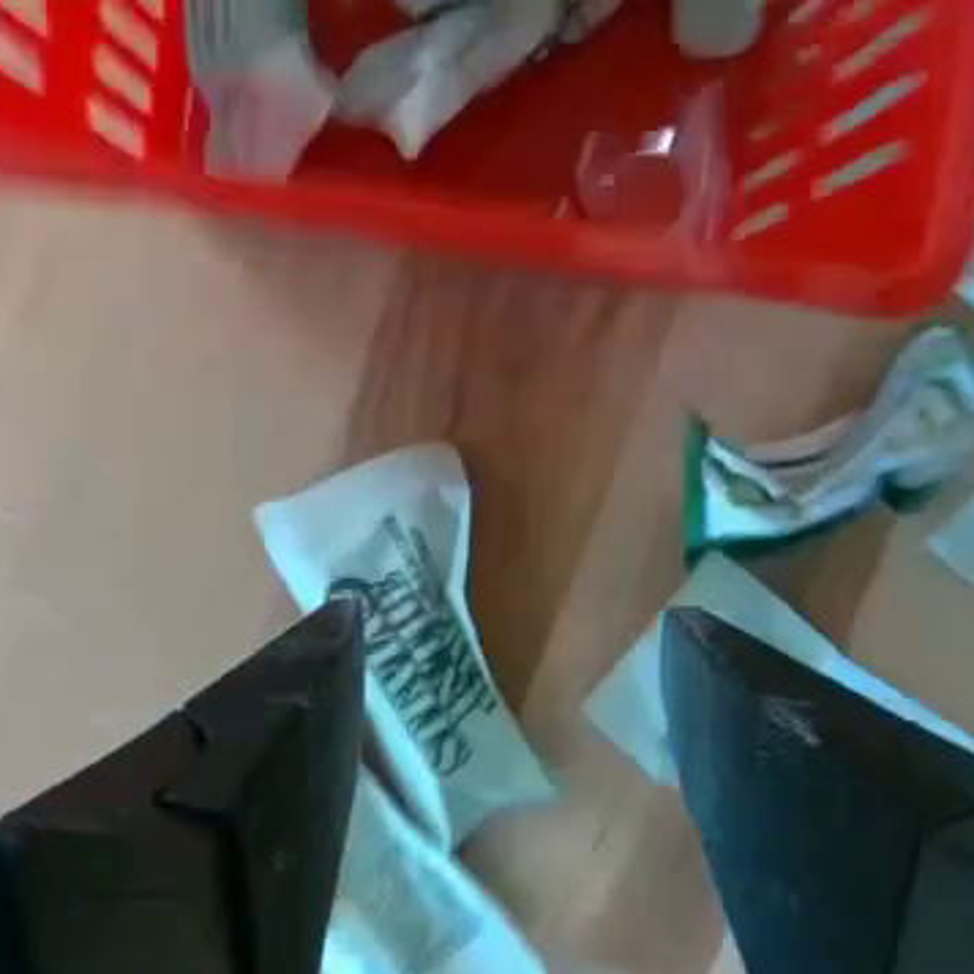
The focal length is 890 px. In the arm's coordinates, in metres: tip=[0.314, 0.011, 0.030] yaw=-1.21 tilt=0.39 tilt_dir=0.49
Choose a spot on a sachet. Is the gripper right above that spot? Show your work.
Sachet: pixel (418, 656)
Spot straight below the gripper: (520, 625)
Error right in the picture: about -0.016 m
Error up in the picture: about -0.005 m
Picture right, in the arm's axes = (cos(yaw), sin(yaw)) = (cos(-1.21), sin(-1.21)) = (0.353, -0.936)
Picture up, in the arm's axes = (-sin(yaw), cos(yaw)) = (0.936, 0.353)
Move = error right * picture right + error up * picture up = -0.016 * (0.353, -0.936) + (-0.005) * (0.936, 0.353) = (-0.010, 0.013) m
New position = tip + move = (0.314, 0.011) + (-0.010, 0.013) = (0.304, 0.024) m
Length of the move = sqrt((-0.010)^2 + 0.013^2) = 0.016 m
Lined up (within 0.02 m)? 0.016 < 0.02, so yes
